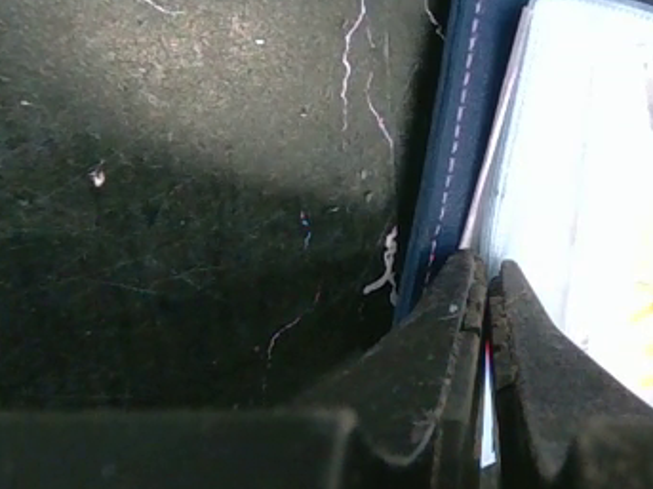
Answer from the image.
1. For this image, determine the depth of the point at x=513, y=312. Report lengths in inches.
4.4 in or so.
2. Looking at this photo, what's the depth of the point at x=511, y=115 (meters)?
Its depth is about 0.139 m.
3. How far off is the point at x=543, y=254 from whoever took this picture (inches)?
Somewhere near 6.1 in.
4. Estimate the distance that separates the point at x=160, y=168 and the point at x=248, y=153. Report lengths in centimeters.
My estimate is 1.3 cm.
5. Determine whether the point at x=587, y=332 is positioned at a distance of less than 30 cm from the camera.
yes
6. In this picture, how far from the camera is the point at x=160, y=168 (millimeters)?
The camera is 119 mm from the point at x=160, y=168.
